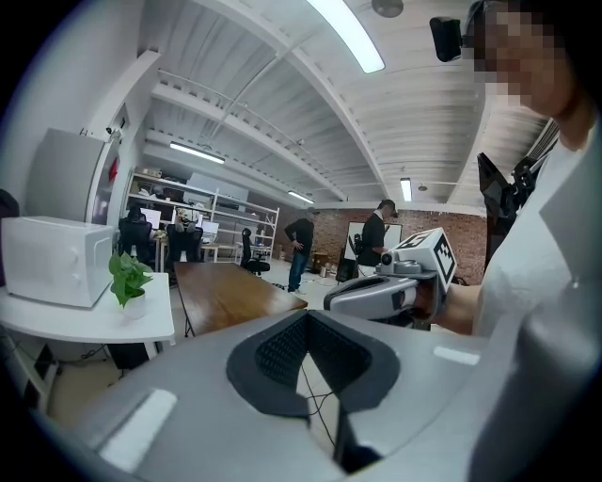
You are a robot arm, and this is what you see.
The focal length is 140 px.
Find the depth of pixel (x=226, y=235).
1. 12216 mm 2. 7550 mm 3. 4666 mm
3
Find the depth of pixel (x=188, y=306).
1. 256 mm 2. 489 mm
2
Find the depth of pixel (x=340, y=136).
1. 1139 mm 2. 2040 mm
2
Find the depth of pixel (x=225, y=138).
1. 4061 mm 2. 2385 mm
2
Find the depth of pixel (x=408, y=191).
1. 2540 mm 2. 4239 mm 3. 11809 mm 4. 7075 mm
1
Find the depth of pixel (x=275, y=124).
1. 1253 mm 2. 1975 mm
2
